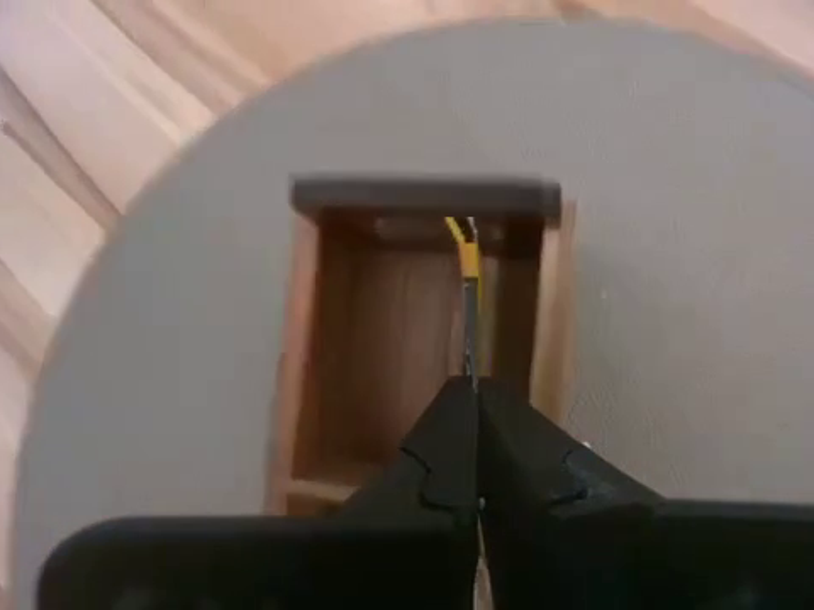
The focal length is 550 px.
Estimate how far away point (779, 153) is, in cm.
17.7
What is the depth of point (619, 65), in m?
0.192
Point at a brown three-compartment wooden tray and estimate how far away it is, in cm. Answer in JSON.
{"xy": [373, 310], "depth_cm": 18.2}
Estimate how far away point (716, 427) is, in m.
0.173
